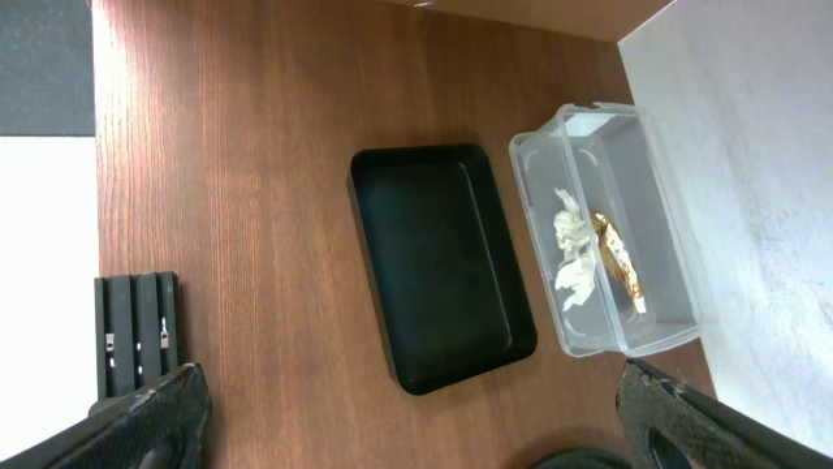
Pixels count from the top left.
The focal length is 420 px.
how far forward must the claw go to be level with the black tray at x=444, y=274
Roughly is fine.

Approx. 37 cm

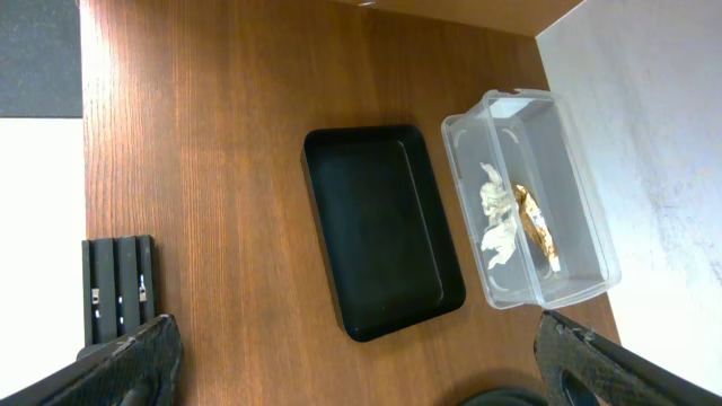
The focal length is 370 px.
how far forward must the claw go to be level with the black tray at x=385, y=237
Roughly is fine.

Approx. 38 cm

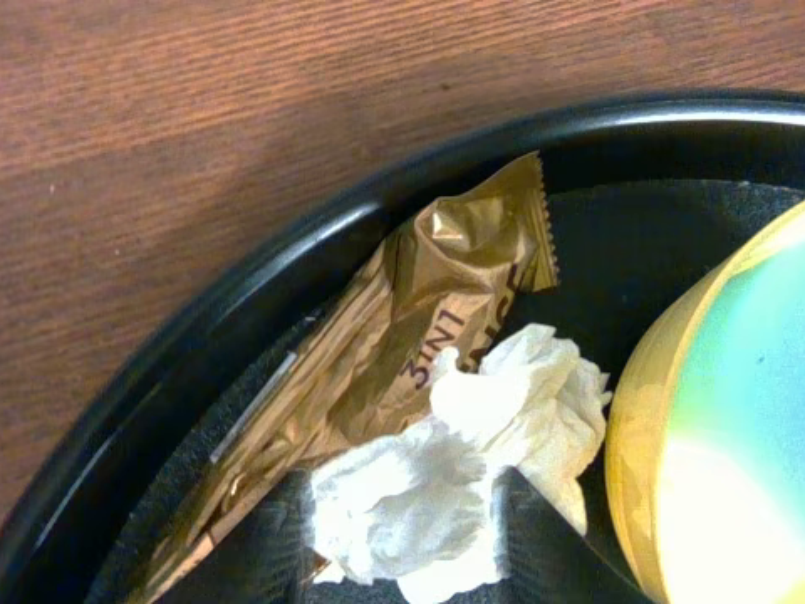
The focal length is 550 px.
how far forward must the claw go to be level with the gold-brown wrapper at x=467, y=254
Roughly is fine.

Approx. 4 cm

